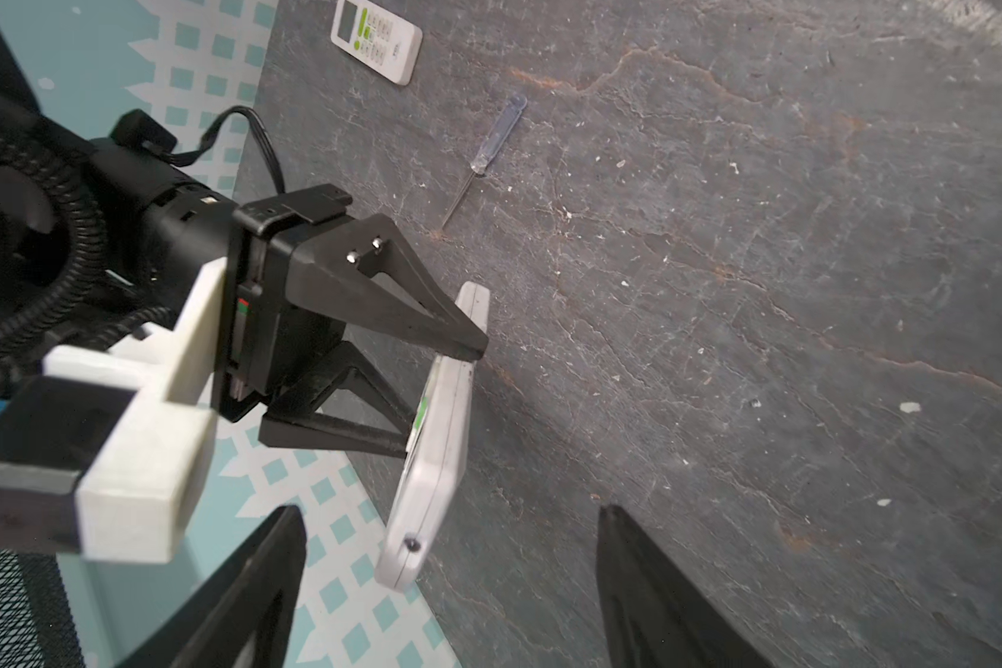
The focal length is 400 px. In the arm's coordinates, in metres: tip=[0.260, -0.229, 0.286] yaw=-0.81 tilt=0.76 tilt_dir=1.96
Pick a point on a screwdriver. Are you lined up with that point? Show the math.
Screwdriver: at (517, 100)
Where the gripper would land if it went straight down: (687, 309)
Error right in the picture ≈ -0.151 m
Error up in the picture ≈ 0.158 m
Picture right, in the arm's axes = (cos(yaw), sin(yaw)) = (cos(-0.81), sin(-0.81)) = (0.689, -0.724)
Picture up, in the arm's axes = (-sin(yaw), cos(yaw)) = (0.724, 0.689)
Move = error right · picture right + error up · picture up = -0.151 · (0.689, -0.724) + 0.158 · (0.724, 0.689) = (0.010, 0.218) m
Goal = tip + move = (0.260, -0.229) + (0.010, 0.218) = (0.270, -0.011) m
Distance to move = √(0.010² + 0.218²) = 0.218 m
Lined up (within 0.02 m)? 0.218 ≥ 0.02, so no
